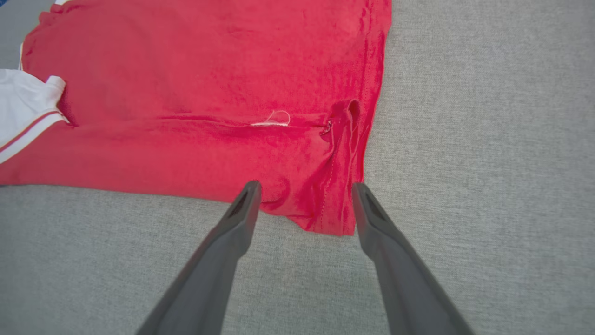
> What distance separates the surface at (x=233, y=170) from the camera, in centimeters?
16.5 cm
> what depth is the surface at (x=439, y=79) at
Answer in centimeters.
16.8 cm
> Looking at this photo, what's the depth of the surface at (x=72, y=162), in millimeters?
187 mm
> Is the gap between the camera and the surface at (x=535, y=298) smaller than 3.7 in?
no
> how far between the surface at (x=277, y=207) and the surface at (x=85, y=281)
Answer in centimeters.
17.5 cm
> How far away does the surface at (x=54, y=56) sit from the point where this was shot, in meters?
0.232 m
